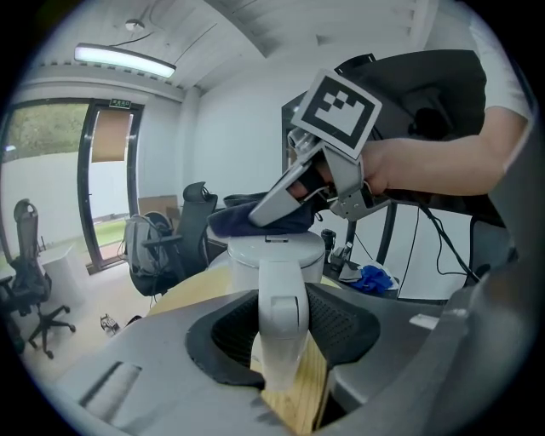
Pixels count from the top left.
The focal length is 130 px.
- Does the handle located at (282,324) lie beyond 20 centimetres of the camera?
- No
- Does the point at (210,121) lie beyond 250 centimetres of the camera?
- No
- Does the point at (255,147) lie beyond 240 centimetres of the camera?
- No
